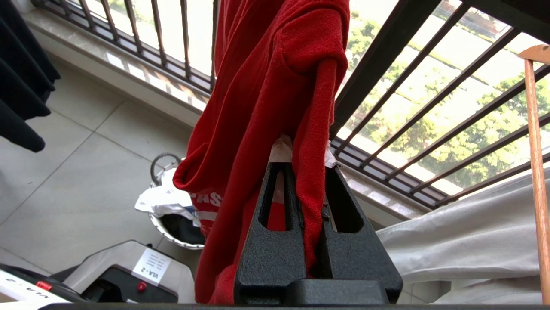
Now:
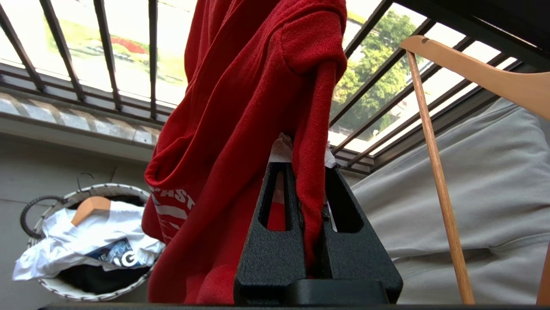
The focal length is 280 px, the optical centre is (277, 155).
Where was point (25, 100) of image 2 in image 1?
[175, 84]
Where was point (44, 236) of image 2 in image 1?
[160, 183]
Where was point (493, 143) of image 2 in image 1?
out of view
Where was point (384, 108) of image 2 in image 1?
[491, 147]
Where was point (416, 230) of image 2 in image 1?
[506, 252]
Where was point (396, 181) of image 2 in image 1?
[491, 203]
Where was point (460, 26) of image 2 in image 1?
out of view
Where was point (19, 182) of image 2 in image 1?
[151, 145]
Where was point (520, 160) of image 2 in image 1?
out of view
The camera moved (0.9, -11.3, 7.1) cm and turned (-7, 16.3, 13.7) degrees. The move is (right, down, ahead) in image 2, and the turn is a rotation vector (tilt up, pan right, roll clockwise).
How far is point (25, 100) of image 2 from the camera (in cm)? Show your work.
In image 1: (175, 84)
Lens distortion: small
With the camera's turn undone = (175, 84) rotated by (7, -16.3, -13.7) degrees = (42, 73)
Shift in y = 73 - 100 = -27 px
Pixels from centre = 73 - 155 = -82 px
Depth = (focal length × move down - pixels from centre × move ahead) / shift = (280 × (-11.3) - (-82) × 7.1) / (-27) = (-3164 - (-582.2)) / (-27) = -2581.8 / (-27) = 95.6 cm
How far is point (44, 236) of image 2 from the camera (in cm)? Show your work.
In image 1: (160, 183)
Lens distortion: small
With the camera's turn undone = (160, 183) rotated by (7, -16.3, -13.7) degrees = (62, 193)
Shift in y = 193 - 236 = -43 px
Pixels from centre = 193 - 155 = 38 px
Depth = (focal length × move down - pixels from centre × move ahead) / shift = (280 × (-11.3) - 38 × 7.1) / (-43) = (-3164 - 269.8) / (-43) = -3433.8 / (-43) = 79.9 cm
